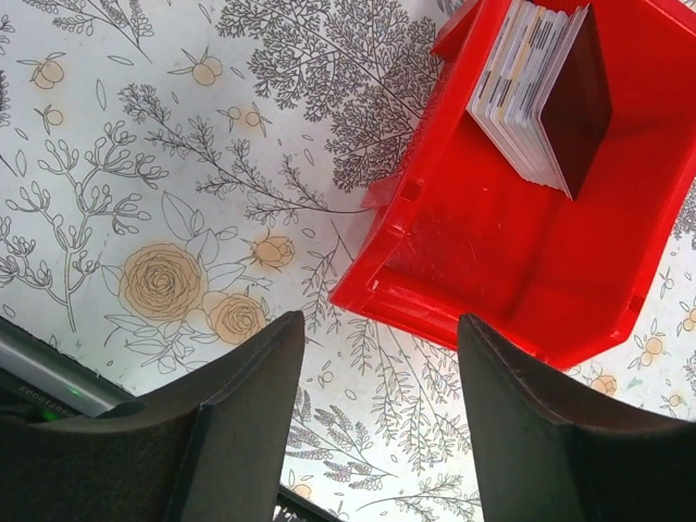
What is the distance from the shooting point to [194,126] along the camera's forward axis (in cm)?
23.5

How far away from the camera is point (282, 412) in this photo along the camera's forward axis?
123 millimetres

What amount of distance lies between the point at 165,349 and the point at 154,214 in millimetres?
67

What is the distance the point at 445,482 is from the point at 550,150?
7.71 inches

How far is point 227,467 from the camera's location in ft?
0.272

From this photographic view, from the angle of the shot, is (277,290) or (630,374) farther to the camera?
(630,374)

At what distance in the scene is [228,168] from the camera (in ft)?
0.784

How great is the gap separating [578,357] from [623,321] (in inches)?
1.08

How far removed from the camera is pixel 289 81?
0.785 ft

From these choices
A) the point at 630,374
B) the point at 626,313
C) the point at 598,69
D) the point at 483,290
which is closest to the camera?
the point at 626,313

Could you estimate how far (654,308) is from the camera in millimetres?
282

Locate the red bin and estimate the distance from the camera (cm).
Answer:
(468,261), 25.9 cm

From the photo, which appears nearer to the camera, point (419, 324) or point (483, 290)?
point (419, 324)

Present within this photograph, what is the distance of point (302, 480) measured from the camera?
25.8 centimetres

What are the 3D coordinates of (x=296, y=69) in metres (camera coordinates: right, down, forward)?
(-0.025, -0.097, 0.239)

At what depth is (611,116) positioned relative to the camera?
251 mm

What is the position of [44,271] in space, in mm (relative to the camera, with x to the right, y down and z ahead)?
(-142, 5, 231)
